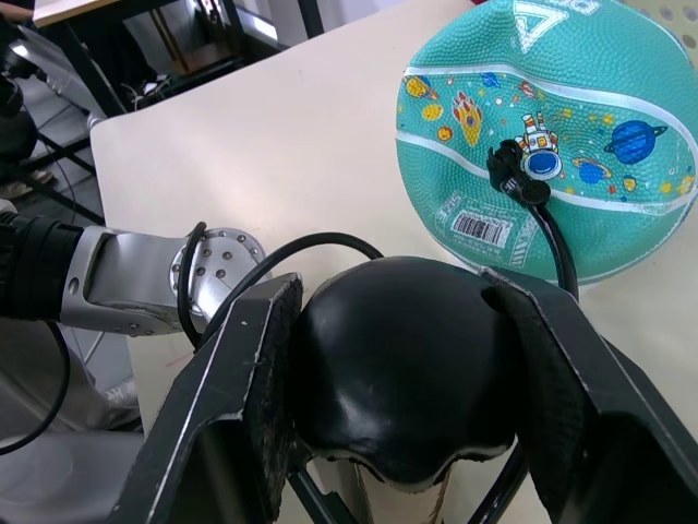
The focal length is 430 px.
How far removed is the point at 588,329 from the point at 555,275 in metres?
0.170

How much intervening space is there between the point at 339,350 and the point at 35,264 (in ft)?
0.764

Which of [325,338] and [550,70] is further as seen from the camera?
[550,70]

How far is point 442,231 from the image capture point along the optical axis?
0.252m

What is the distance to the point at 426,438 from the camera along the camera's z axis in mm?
66

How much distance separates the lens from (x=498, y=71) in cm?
23.4

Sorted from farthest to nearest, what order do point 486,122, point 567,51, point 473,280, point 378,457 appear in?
point 486,122, point 567,51, point 473,280, point 378,457

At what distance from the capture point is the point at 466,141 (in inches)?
9.91

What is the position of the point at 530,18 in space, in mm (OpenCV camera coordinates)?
(90, -119, 212)

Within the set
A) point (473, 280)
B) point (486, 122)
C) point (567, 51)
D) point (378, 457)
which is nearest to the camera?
point (378, 457)

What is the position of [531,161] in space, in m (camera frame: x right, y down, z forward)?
(0.096, -0.050, 0.225)

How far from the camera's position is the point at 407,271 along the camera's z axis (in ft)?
0.279

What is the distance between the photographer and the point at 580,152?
0.205 meters

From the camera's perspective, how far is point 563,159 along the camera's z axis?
0.700 ft

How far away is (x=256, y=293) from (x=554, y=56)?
197mm

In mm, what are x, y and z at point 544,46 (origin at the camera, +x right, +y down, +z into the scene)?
(95, -102, 207)

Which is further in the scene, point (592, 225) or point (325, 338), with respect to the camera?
point (592, 225)

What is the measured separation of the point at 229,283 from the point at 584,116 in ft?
0.659

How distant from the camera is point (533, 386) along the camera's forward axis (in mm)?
71

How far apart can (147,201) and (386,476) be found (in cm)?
47.2

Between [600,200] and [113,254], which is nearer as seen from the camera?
[600,200]

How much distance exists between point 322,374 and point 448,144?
0.212 metres

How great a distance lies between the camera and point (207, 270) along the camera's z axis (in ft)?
0.814
